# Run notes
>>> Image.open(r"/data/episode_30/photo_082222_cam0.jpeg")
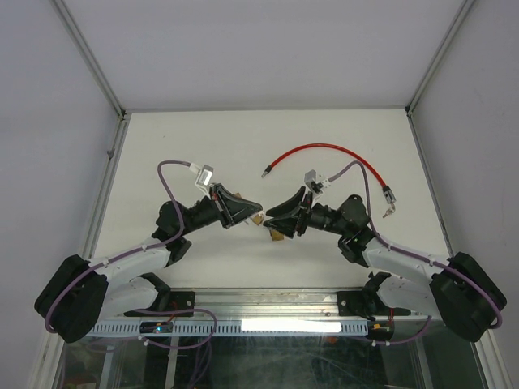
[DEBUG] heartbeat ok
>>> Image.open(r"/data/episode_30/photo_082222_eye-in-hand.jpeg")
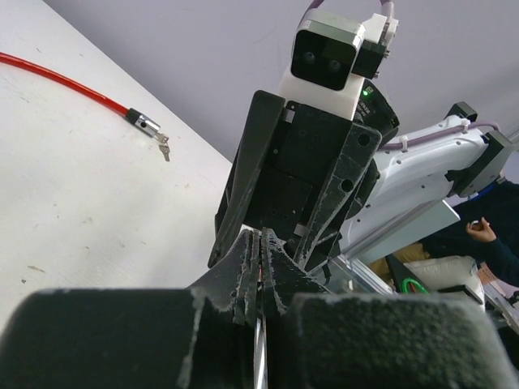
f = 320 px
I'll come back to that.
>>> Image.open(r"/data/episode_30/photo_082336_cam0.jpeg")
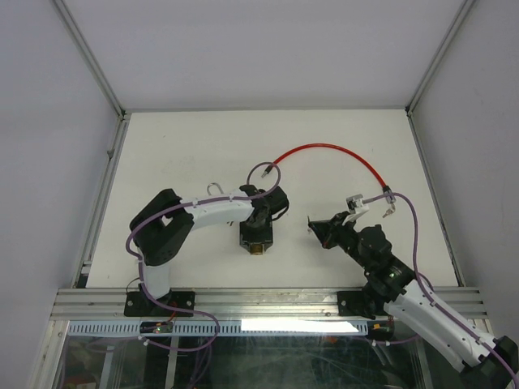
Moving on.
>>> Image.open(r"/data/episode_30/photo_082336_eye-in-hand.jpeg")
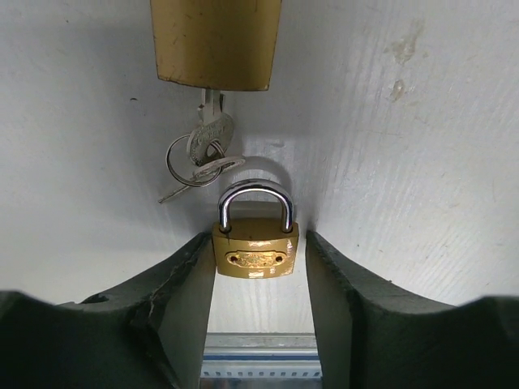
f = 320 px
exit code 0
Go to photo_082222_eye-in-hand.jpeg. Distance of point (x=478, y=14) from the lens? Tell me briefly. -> Point (x=478, y=14) is at a depth of 58.7 centimetres.
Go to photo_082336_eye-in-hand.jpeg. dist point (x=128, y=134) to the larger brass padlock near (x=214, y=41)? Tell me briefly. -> A string stretched from point (x=128, y=134) to the larger brass padlock near (x=214, y=41) would measure 5.1 centimetres.
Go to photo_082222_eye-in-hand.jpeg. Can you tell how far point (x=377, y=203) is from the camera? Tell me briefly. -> In camera coordinates, point (x=377, y=203) has a depth of 45.4 centimetres.
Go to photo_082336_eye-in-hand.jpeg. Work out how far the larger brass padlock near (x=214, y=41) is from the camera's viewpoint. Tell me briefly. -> The camera sees the larger brass padlock near (x=214, y=41) at a depth of 7.4 centimetres.
